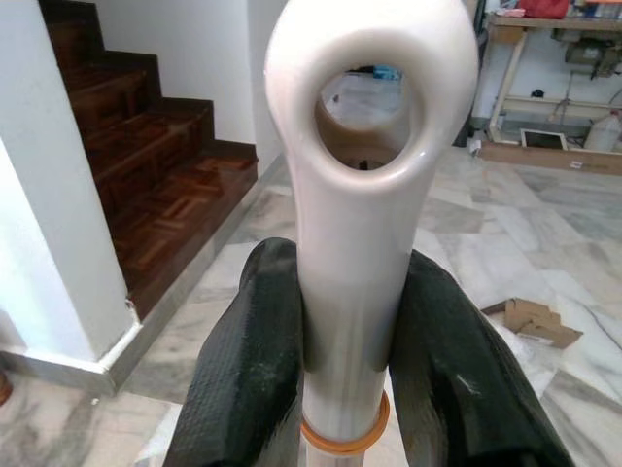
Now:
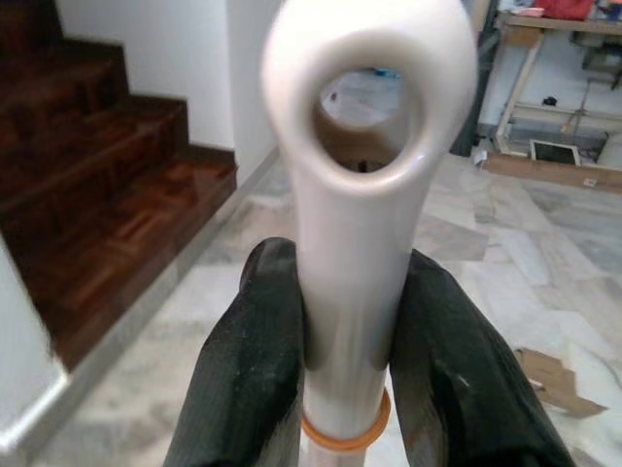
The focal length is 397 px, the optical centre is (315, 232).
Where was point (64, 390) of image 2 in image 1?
[138, 334]
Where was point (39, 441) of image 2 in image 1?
[120, 375]
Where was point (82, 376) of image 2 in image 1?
[149, 325]
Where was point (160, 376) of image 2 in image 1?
[209, 328]
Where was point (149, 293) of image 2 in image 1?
[194, 263]
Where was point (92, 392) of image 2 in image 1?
[155, 341]
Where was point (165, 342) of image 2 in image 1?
[210, 303]
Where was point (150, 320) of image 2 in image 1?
[194, 287]
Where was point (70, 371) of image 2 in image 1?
[141, 320]
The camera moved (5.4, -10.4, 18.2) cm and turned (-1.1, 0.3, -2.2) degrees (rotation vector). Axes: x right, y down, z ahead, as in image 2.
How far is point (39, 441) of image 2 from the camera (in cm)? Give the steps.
Match in image 1: (120, 375)
Lens distortion: small
With the camera's turn undone = (120, 375) rotated by (1.1, -0.3, 2.2) degrees = (114, 359)
Parallax in y = 359 - 441 = -82 px
Pixels from centre = 359 - 232 = 127 px
Depth = (focal length × move down - pixels from centre × move ahead) / parallax = (397 × (-10.4) - 127 × 18.2) / (-82) = (-4128.8 - 2311.4) / (-82) = -6440.2 / (-82) = 78.5 cm
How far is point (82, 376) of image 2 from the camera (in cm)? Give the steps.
Match in image 1: (149, 325)
Lens distortion: small
With the camera's turn undone = (149, 325) rotated by (1.1, -0.3, 2.2) degrees = (144, 311)
Parallax in y = 311 - 376 = -65 px
Pixels from centre = 311 - 232 = 79 px
Depth = (focal length × move down - pixels from centre × move ahead) / parallax = (397 × (-10.4) - 79 × 18.2) / (-65) = (-4128.8 - 1437.8) / (-65) = -5566.6 / (-65) = 85.6 cm
